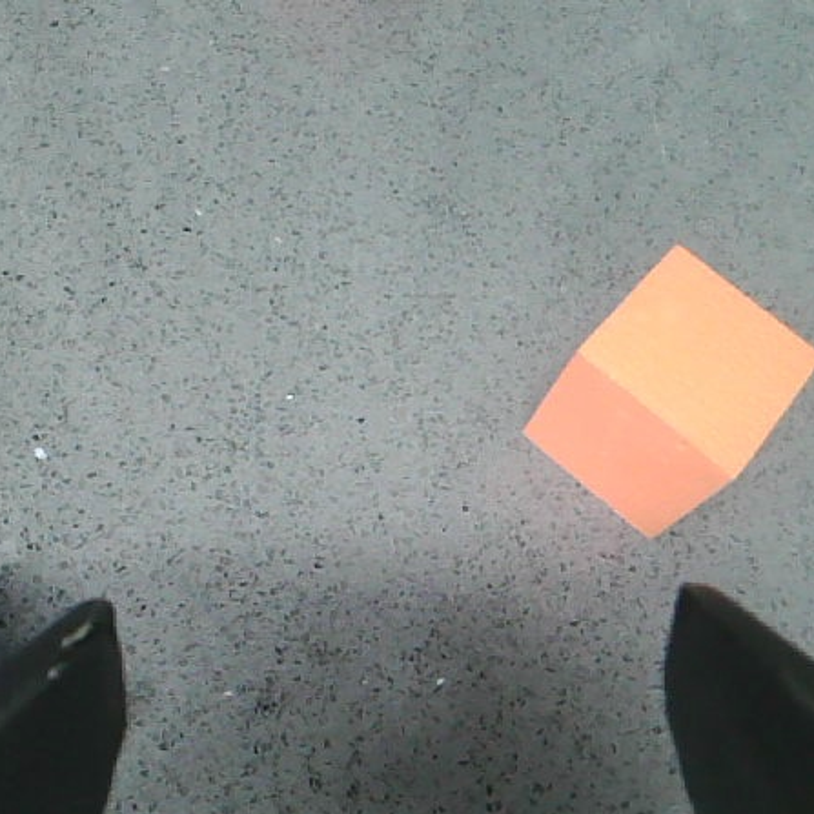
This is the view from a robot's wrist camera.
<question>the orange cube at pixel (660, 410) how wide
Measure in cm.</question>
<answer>6 cm</answer>
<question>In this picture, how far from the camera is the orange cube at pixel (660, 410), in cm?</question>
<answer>27 cm</answer>
